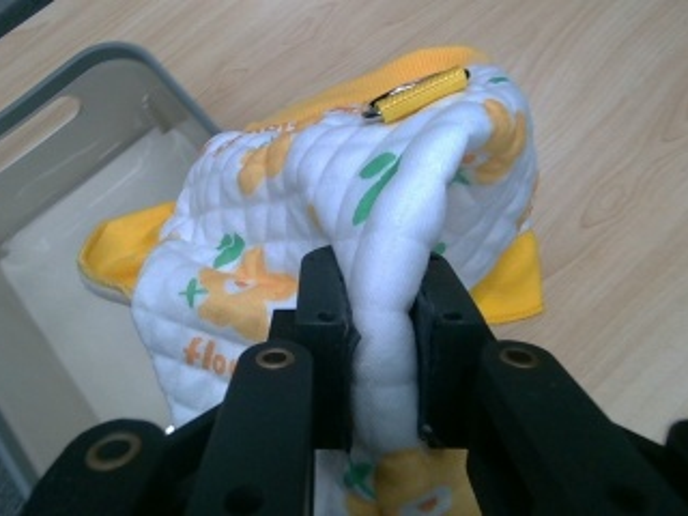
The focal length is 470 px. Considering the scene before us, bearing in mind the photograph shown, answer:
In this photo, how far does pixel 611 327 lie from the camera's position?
1.056 ft

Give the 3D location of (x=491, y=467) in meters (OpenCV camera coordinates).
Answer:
(0.022, 0.031, 0.070)

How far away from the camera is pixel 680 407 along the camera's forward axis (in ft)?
1.010

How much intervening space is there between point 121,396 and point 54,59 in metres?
0.300

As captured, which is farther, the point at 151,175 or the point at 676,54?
the point at 676,54

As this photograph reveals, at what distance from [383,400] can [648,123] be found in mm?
385

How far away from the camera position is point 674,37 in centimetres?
38.7

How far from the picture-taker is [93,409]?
1.016 feet

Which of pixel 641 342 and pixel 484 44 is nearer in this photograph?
pixel 641 342

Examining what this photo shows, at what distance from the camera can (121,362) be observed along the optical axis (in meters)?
0.319

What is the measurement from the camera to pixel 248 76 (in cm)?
38.4

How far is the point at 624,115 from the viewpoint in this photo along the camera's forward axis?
367 mm

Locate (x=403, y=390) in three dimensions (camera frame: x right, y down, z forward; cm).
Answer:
(1.0, 2.3, 8.1)

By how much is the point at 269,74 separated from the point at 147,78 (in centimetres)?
11.0

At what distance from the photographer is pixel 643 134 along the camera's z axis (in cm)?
36.2

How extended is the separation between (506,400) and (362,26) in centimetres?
39.6
